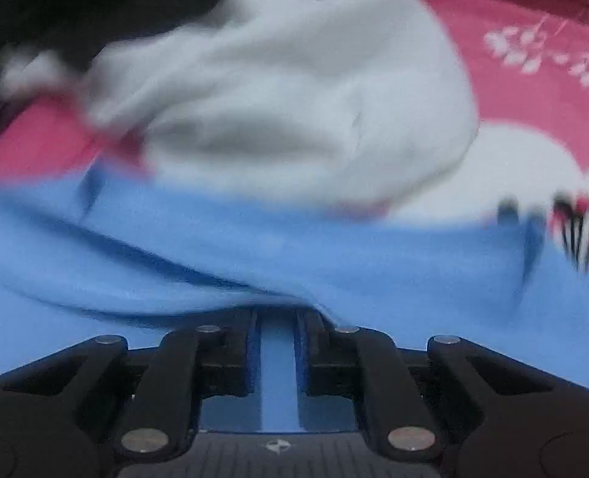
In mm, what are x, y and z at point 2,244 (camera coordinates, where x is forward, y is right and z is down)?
(178, -132, 5)

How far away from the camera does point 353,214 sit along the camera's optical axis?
7.24 inches

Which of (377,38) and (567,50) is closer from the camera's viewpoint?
(377,38)

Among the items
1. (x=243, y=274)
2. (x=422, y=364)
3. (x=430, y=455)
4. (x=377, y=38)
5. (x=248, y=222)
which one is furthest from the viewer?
(x=377, y=38)

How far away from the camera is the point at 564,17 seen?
0.301 m

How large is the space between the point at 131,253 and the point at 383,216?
10.3cm

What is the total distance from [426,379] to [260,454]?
0.140 feet

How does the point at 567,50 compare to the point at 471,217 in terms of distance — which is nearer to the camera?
the point at 471,217

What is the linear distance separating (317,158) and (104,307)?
4.04 inches

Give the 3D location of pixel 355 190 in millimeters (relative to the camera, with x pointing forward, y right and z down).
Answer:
(184, 25, -20)

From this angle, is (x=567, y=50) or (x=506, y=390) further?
(x=567, y=50)

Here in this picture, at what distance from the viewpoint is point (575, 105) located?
235mm

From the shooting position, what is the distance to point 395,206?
0.188m

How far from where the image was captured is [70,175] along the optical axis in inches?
7.81

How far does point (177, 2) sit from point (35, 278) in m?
0.152

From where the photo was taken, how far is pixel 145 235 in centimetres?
17.8

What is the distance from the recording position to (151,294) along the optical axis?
161mm

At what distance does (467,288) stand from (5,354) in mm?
176

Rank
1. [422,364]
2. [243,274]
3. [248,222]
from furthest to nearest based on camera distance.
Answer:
[248,222] → [243,274] → [422,364]

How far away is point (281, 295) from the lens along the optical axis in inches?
5.77

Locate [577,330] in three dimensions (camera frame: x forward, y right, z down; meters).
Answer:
(0.145, 0.105, 0.036)

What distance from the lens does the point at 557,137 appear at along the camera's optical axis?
21.7 cm
